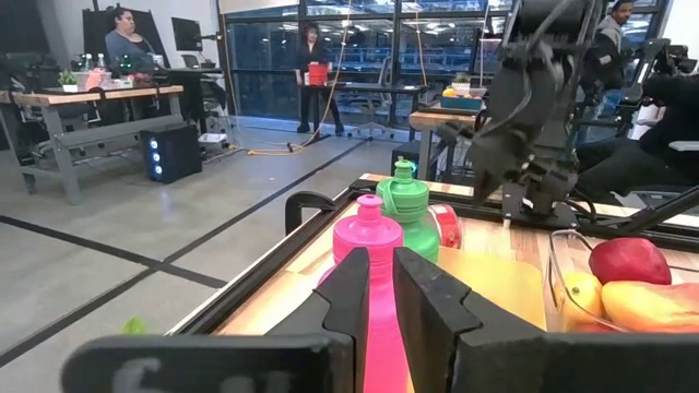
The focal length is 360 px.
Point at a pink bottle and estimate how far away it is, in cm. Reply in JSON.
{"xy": [369, 230], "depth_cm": 22.3}
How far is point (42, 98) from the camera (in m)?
2.472
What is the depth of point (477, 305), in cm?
6.8
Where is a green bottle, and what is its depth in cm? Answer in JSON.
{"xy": [404, 192], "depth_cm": 29.8}
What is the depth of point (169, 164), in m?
3.410
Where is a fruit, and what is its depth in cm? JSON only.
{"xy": [627, 260], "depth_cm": 34.5}
